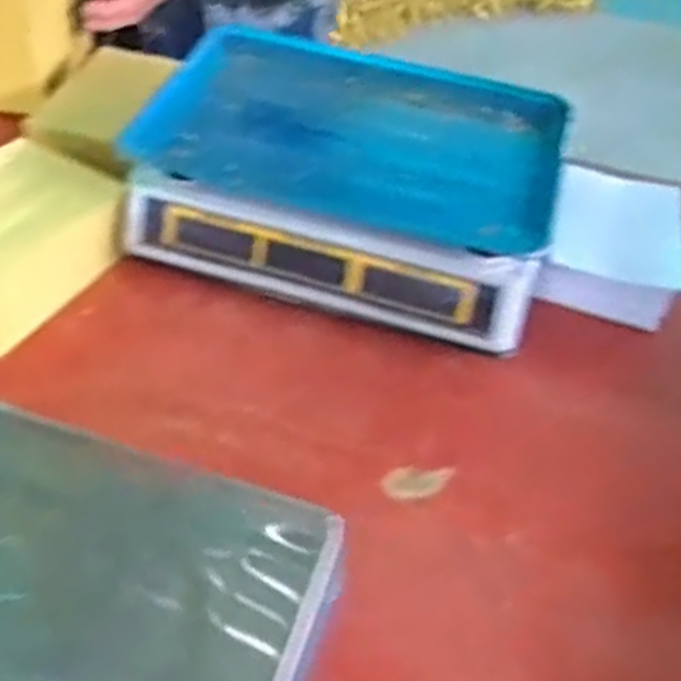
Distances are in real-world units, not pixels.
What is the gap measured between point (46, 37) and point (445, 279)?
45.5 cm

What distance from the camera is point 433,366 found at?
0.730 metres

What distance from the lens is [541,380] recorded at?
2.400 ft

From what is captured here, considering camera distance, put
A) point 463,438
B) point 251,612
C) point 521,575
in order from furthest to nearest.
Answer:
point 463,438 > point 521,575 > point 251,612

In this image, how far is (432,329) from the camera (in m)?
0.733

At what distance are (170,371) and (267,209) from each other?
141mm

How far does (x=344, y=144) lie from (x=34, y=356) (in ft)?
0.986

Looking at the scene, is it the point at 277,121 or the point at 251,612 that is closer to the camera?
the point at 251,612

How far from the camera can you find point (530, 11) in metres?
2.789

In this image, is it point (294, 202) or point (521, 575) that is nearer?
point (521, 575)

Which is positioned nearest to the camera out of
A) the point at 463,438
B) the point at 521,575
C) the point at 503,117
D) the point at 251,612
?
the point at 251,612

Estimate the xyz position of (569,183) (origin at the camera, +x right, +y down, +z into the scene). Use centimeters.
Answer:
(18.8, -13.0, 81.0)

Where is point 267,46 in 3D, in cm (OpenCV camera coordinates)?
(-6.7, -26.8, 86.9)

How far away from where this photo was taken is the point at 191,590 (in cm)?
48.1

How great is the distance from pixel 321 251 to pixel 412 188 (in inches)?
3.46

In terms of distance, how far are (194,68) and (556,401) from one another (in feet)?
1.324

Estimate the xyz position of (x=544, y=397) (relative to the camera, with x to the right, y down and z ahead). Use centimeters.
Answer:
(14.5, 4.0, 71.9)

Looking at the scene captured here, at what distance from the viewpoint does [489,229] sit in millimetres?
693

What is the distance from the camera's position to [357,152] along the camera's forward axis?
0.787 meters

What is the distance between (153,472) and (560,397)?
13.26 inches

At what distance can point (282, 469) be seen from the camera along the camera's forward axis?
652 millimetres

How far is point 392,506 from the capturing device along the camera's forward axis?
0.645m

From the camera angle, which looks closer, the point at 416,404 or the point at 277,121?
the point at 416,404
